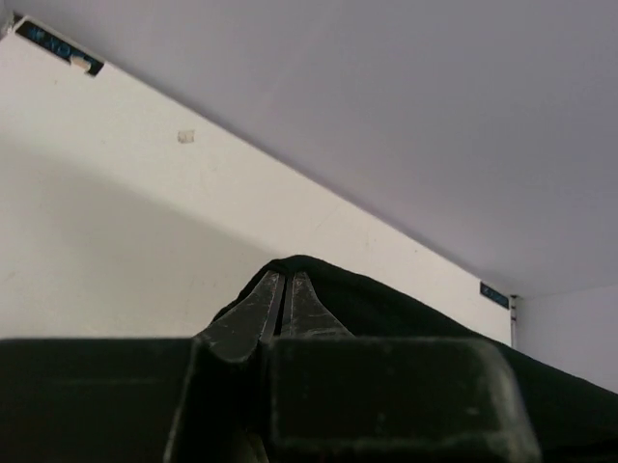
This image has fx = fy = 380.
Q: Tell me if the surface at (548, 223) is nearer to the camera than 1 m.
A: Yep.
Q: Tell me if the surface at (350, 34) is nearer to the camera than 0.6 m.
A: Yep.
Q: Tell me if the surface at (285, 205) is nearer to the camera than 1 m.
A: Yep.
